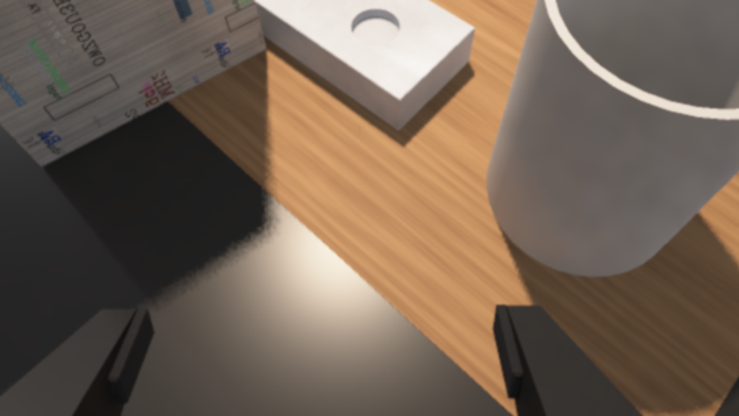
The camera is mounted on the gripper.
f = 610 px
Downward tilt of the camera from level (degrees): 63°
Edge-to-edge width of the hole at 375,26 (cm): 2.4 centimetres
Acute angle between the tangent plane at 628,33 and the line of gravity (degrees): 0°
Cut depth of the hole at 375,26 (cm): 0.5 centimetres
